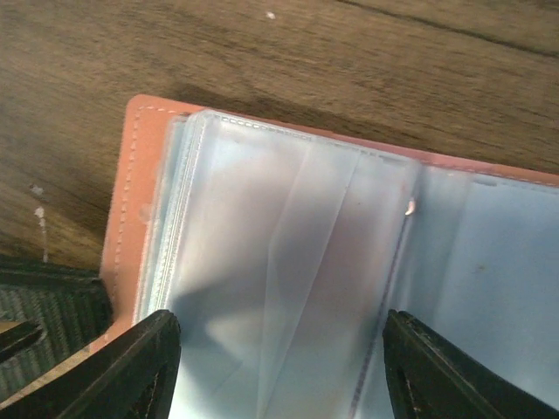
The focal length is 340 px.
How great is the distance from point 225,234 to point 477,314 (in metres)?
0.070

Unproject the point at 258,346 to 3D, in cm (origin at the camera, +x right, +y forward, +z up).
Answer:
(-0.6, 9.7, -3.9)

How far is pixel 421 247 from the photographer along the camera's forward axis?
0.295 ft

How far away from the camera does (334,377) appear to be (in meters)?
0.094

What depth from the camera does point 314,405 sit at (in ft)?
0.313

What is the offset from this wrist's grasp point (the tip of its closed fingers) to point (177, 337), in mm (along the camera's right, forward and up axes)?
(-31, 4, -3)

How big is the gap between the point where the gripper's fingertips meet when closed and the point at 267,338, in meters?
0.005

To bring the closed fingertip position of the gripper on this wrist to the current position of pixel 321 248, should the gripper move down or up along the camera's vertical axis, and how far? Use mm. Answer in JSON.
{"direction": "up", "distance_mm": 24}

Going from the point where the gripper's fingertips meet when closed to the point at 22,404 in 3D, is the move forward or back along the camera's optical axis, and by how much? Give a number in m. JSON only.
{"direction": "back", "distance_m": 0.043}

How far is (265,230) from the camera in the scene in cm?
9.5

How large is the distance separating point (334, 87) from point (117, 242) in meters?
0.079

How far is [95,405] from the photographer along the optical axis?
5.8 cm

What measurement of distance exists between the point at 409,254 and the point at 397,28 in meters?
0.063

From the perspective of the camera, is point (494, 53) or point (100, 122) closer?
point (494, 53)

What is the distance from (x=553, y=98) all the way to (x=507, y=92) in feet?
0.035

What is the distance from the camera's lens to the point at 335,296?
9.3 centimetres

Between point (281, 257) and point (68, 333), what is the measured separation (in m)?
0.061

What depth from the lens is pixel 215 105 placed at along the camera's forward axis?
0.352 ft

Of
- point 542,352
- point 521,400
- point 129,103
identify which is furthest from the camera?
point 129,103

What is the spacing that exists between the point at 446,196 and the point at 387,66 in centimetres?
4.0

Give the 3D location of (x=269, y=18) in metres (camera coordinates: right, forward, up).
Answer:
(-0.003, 0.102, 0.057)

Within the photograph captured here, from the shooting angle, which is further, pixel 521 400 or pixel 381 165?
pixel 381 165

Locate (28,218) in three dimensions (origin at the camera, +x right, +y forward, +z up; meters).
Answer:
(-0.093, 0.126, -0.003)

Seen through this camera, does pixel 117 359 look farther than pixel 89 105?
No

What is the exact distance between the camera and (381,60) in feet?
0.314

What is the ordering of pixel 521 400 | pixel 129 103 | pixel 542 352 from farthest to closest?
1. pixel 129 103
2. pixel 542 352
3. pixel 521 400

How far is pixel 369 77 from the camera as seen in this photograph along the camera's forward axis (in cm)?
9.7
